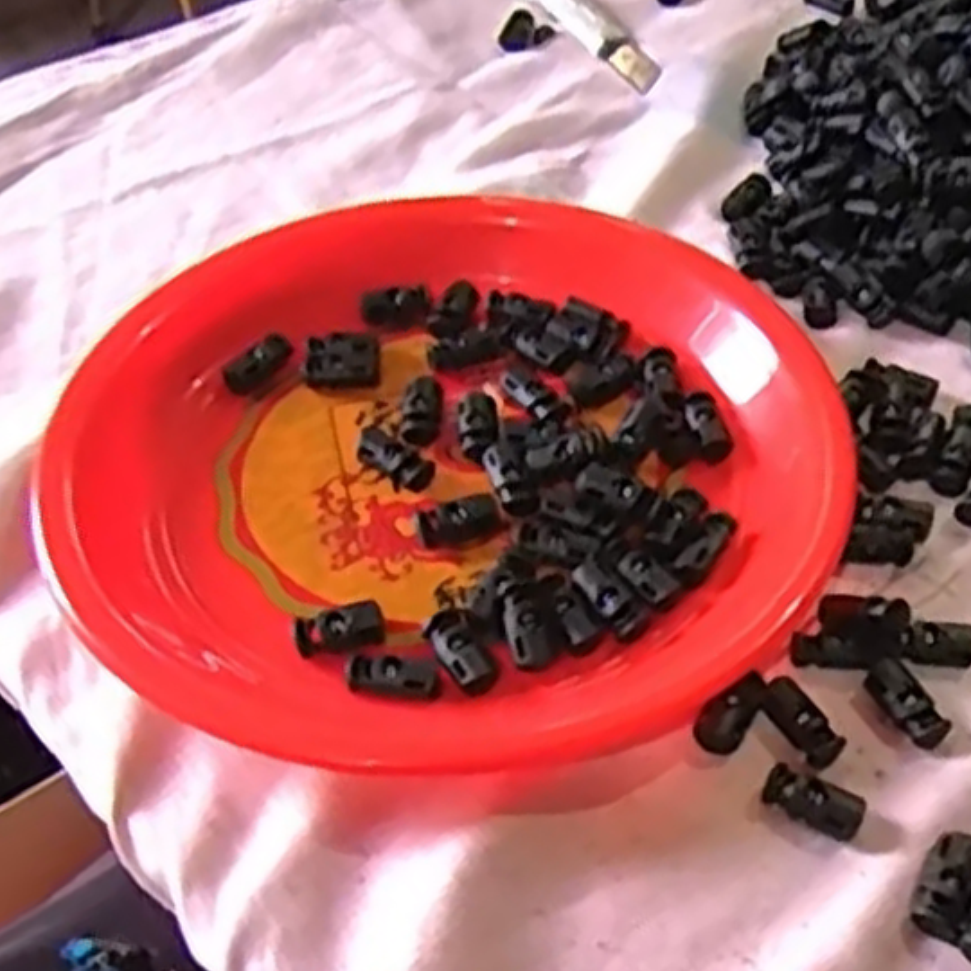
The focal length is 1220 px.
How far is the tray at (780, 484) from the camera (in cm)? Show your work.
Endpoints: (29, 490), (857, 490)
Physical size ~ 28.5 cm
Apparent size = 857 - 29 = 828 px
Distance = focal length * physical size / apparent size = 1220 * 28.5 / 828 = 42.0 cm
